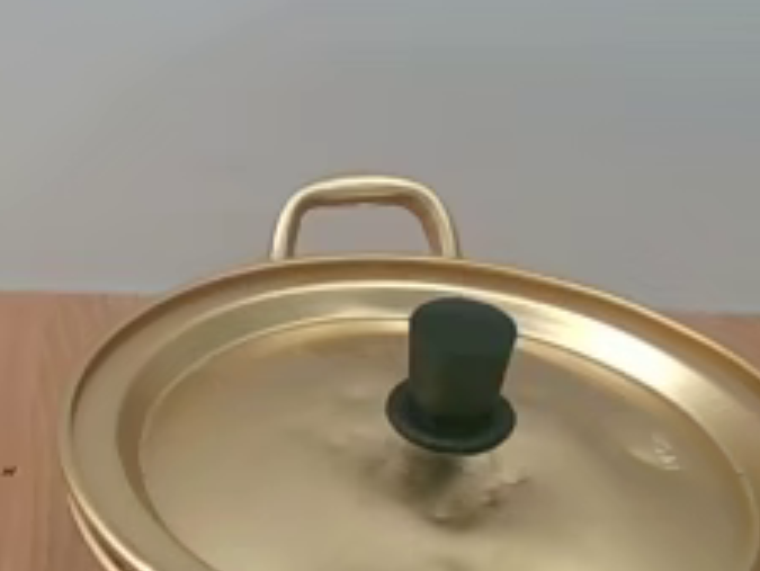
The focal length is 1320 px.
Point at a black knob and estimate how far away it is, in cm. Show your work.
Position in the image: (450, 410)
Edge pixels: (452, 299), (452, 454)
Size in pixels = 454 - 299 = 155 px
True size ≈ 3.3 cm
Depth = focal length · true size / size in pixels = 1320 · 3.3 / 155 = 28.1 cm
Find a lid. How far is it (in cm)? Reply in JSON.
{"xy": [437, 474], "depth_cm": 27.1}
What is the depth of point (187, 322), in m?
0.330
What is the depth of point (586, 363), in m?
0.331
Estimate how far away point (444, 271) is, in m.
0.359
